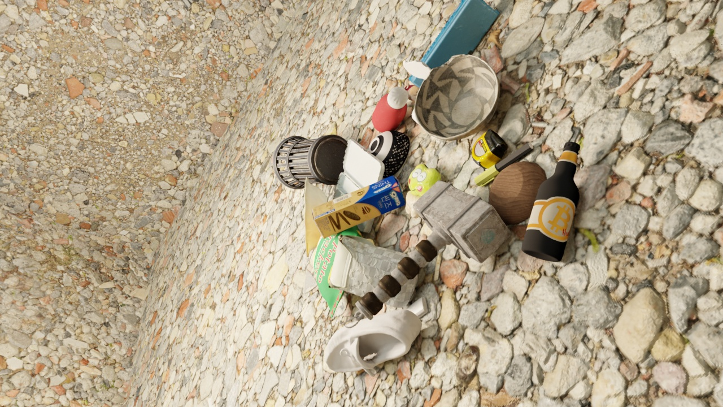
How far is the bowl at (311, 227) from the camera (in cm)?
139.8
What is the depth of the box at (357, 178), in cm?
129.4
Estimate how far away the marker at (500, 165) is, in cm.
93.6
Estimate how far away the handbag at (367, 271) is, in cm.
104.0
